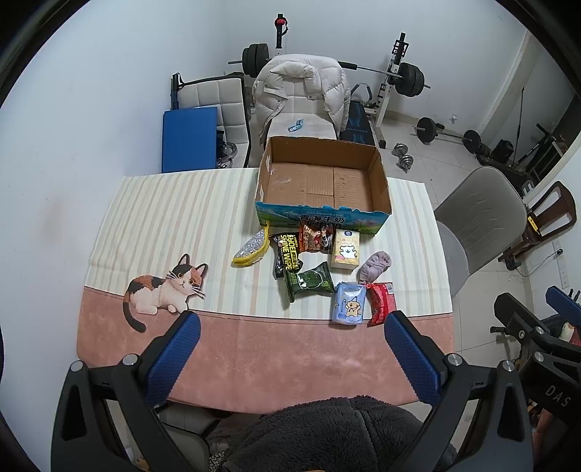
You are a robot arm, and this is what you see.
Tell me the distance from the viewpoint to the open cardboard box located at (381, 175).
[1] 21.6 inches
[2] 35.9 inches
[1] 21.6 inches
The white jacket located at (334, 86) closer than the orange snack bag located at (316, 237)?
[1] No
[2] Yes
[1] No
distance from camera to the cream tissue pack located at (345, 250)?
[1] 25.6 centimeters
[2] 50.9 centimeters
[2] 50.9 centimeters
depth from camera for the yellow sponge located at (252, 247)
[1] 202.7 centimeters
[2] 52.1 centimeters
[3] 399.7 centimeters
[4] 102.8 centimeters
[2] 52.1 centimeters
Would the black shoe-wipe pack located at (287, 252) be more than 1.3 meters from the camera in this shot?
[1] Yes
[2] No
[2] No
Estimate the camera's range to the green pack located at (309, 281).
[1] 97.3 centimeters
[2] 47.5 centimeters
[2] 47.5 centimeters
